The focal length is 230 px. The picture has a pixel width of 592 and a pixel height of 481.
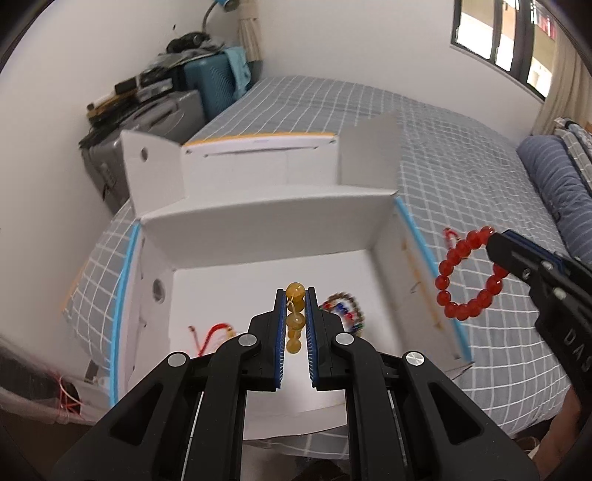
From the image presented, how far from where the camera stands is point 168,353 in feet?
0.80

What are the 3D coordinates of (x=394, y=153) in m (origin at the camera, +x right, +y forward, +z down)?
(0.134, 0.267, -0.119)

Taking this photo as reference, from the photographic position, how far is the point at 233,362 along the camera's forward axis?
6.3cm

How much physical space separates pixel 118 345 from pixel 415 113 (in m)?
1.19

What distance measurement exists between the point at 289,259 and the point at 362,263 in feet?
0.37

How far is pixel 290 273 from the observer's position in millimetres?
331

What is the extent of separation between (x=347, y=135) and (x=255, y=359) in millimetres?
449

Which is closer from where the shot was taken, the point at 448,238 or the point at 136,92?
the point at 448,238

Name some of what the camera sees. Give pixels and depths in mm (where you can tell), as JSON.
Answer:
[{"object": "multicoloured bead bracelet", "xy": [344, 307]}, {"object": "striped pillow", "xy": [555, 185]}, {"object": "open white box", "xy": [266, 221], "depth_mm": 277}, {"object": "amber bead bracelet", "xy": [295, 319]}, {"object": "red cord bracelet", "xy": [211, 333]}]

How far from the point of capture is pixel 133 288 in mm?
197

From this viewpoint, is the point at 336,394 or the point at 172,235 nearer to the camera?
the point at 336,394

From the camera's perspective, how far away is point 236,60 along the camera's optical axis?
74.9 centimetres

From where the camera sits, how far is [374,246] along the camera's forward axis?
0.35 meters

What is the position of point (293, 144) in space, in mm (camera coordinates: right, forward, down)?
(-2, 449, -206)

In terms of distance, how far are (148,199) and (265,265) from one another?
0.20 meters

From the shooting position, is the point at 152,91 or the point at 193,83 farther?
the point at 193,83

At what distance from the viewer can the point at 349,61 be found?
84.7 centimetres

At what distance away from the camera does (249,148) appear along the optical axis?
43.5 centimetres
